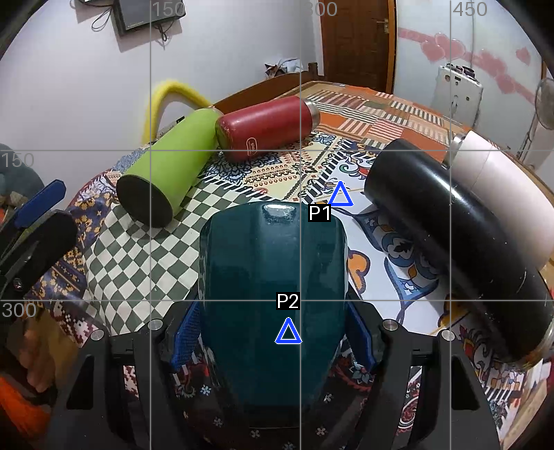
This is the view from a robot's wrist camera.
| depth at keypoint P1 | 19 cm. |
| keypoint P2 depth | 7 cm. |
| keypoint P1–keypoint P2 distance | 15 cm. |
